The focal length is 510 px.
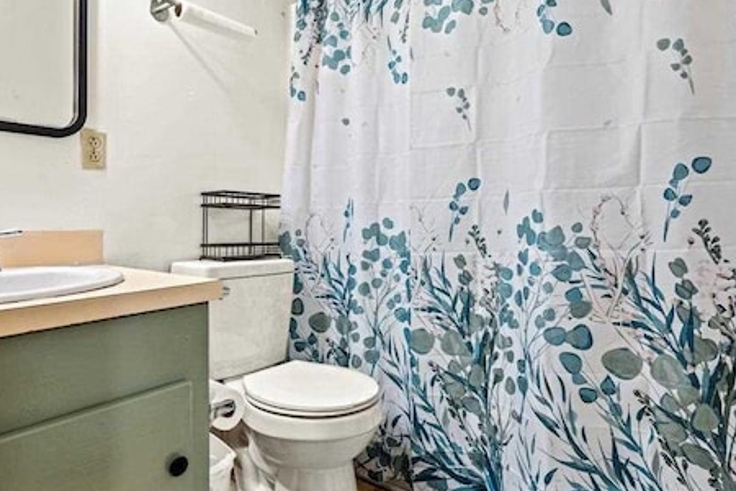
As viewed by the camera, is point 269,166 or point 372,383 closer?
point 372,383

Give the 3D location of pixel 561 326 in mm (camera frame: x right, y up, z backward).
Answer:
(492, -203, -1329)

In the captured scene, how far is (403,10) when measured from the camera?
63.1 inches

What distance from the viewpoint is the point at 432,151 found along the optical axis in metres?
1.54

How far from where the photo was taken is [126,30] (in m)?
1.45

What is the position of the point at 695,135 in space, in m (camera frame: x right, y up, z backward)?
(0.73, 0.25, -1.14)

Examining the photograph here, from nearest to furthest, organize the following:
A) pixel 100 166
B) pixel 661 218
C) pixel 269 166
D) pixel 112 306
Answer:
pixel 112 306, pixel 661 218, pixel 100 166, pixel 269 166

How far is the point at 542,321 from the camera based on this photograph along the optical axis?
1.36 m

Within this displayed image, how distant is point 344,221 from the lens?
5.90ft

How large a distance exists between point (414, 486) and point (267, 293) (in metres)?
0.78

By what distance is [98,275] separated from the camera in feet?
3.39

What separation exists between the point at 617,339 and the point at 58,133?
151cm

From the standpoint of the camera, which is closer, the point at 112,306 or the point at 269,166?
the point at 112,306

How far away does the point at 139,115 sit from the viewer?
150cm

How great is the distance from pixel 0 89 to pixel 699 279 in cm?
170

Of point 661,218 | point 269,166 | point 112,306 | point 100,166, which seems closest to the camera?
point 112,306

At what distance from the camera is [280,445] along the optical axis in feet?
4.49

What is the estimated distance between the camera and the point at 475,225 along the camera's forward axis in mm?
1493

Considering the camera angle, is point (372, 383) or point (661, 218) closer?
point (661, 218)

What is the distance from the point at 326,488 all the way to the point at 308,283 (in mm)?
698

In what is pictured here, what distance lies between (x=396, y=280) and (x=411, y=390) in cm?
35

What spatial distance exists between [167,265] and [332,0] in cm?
109

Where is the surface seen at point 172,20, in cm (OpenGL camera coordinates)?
(-62, 71, -156)
